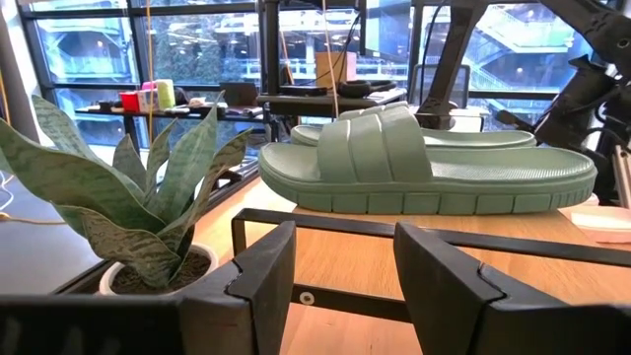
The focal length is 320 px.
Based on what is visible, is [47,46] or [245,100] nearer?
[245,100]

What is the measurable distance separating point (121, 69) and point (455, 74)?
3.621 meters

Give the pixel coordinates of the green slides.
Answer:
[434, 163]

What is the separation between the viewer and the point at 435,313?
0.077m

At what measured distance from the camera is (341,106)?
3.536 feet

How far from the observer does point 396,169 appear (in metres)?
0.243

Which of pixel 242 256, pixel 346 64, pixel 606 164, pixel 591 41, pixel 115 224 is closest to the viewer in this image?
pixel 242 256

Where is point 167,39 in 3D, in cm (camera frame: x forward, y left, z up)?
(318.7, 152.4, 141.8)

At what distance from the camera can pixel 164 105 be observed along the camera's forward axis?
2119 millimetres

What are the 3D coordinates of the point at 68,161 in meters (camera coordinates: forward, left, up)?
(0.186, 0.147, 0.012)

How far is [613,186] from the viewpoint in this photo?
63.4 centimetres

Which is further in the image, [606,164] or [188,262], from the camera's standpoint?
[606,164]

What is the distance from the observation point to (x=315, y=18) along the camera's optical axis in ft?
9.478

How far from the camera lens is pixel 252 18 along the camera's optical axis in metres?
3.024

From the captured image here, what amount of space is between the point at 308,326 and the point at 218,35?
3.351 metres

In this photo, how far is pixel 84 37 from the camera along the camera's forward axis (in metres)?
3.217

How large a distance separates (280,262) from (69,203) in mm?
193

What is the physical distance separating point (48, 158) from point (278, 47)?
1.105 metres
